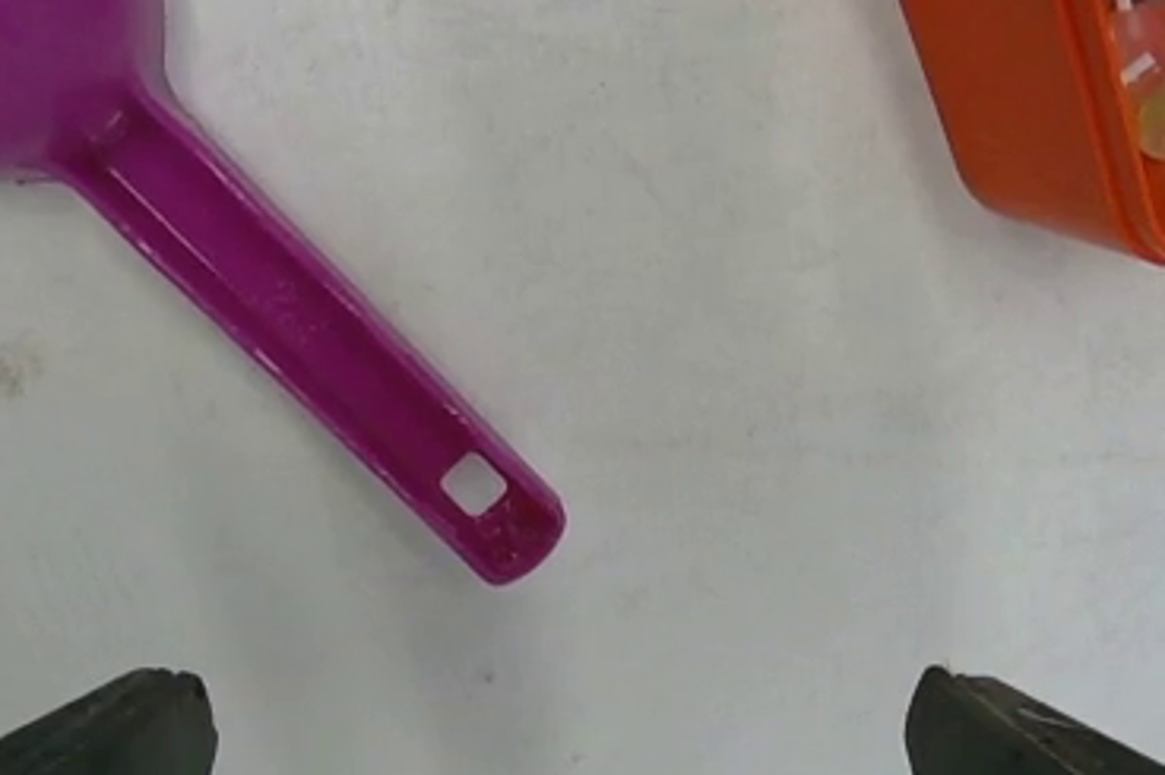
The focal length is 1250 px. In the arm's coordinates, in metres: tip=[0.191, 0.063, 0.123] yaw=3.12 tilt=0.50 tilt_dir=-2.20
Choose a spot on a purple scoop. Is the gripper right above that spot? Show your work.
Purple scoop: at (302, 336)
Spot straight below the gripper: (373, 365)
Error right in the picture ≈ -0.014 m
Error up in the picture ≈ 0.008 m
Picture right, in the arm's axes = (cos(yaw), sin(yaw)) = (cos(3.12), sin(3.12)) = (-1.000, 0.022)
Picture up, in the arm's axes = (-sin(yaw), cos(yaw)) = (-0.022, -1.000)
Move = error right × picture right + error up × picture up = -0.014 × (-1.000, 0.022) + 0.008 × (-0.022, -1.000) = (0.014, -0.008) m
New position = tip + move = (0.191, 0.063) + (0.014, -0.008) = (0.205, 0.055) m
Length of the move = √(0.014² + (-0.008)²) = 0.016 m
Lined up (within 0.02 m)? 0.016 < 0.02, so yes
